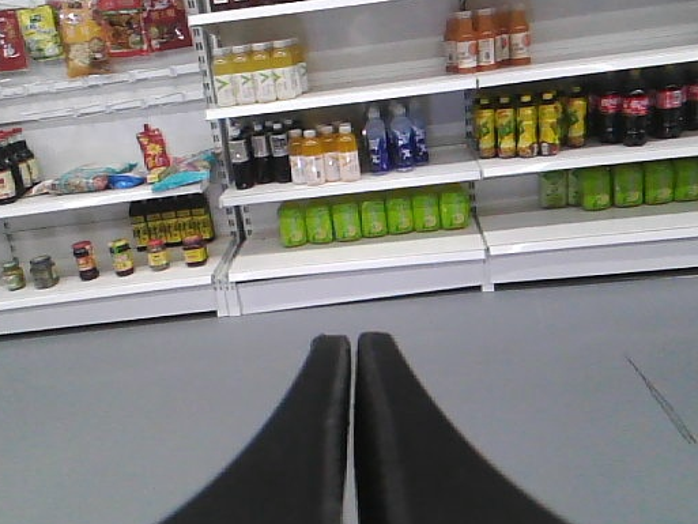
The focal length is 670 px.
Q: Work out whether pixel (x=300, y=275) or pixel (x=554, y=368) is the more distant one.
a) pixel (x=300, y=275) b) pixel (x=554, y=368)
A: a
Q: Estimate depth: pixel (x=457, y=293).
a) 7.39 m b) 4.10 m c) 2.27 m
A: c
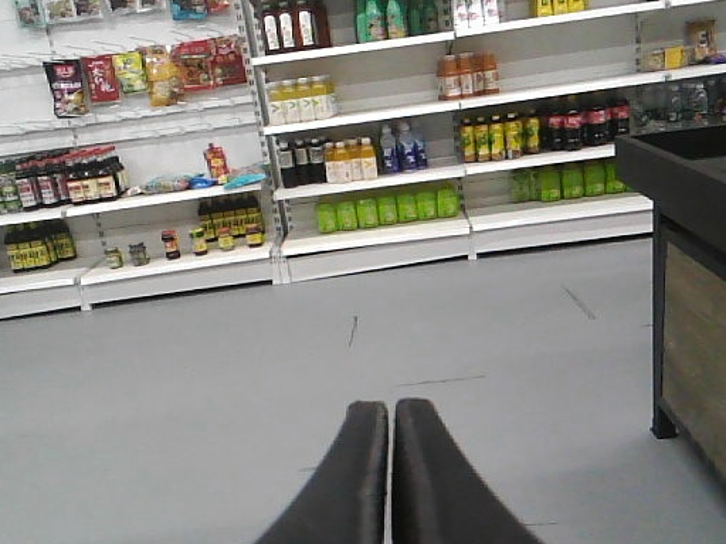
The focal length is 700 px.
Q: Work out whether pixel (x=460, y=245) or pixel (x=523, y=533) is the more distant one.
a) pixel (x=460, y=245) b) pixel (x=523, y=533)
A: a
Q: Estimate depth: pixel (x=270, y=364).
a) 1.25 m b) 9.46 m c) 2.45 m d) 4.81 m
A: c
